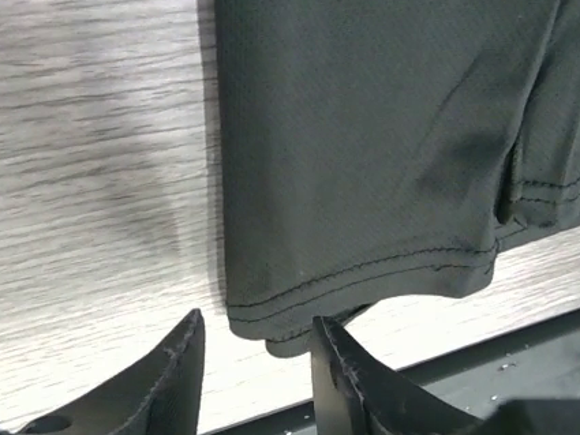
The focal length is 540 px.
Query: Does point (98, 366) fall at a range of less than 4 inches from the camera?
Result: No
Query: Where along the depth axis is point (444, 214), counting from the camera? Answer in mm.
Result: Approximately 188 millimeters
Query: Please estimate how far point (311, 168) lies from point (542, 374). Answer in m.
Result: Approximately 0.222 meters
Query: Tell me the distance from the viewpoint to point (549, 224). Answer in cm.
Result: Approximately 20.1 centimeters
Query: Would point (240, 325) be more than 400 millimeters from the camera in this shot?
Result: No
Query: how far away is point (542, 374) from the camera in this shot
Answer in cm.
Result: Approximately 29.9 centimeters
